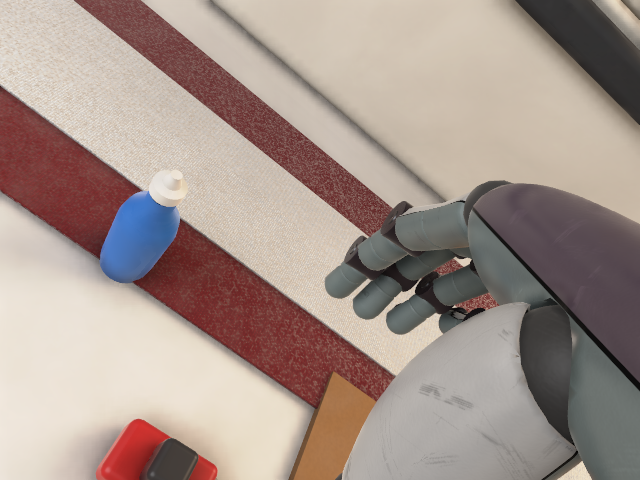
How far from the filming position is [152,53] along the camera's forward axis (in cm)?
81.6

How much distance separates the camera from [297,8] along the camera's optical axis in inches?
36.86

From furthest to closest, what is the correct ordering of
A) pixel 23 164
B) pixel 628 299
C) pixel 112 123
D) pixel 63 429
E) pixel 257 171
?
pixel 257 171 → pixel 112 123 → pixel 23 164 → pixel 63 429 → pixel 628 299

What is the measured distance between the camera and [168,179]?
19.07 inches

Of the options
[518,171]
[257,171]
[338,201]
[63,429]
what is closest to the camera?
[63,429]

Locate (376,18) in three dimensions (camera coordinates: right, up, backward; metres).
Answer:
(0.105, 0.410, -0.900)

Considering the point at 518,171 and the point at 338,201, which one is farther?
the point at 518,171

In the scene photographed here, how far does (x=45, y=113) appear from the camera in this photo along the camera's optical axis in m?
0.645

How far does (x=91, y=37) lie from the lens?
753 mm

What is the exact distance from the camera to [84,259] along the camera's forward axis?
1.947ft

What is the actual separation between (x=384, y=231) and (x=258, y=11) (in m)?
0.915

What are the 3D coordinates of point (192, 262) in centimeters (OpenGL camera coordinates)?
(-17.4, -3.1, -66.5)

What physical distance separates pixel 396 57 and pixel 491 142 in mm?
256

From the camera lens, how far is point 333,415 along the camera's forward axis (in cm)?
66.4

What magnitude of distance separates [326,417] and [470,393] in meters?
0.616

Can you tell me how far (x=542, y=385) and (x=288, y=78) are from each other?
39.81 inches

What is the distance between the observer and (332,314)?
0.751 m

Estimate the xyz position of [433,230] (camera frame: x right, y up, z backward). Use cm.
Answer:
(3.5, 0.3, -15.0)

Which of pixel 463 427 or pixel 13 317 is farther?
pixel 13 317

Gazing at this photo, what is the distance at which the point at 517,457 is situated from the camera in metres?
0.076

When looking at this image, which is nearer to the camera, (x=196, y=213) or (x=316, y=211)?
(x=196, y=213)

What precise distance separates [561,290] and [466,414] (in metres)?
0.026

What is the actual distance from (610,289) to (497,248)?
0.031 m
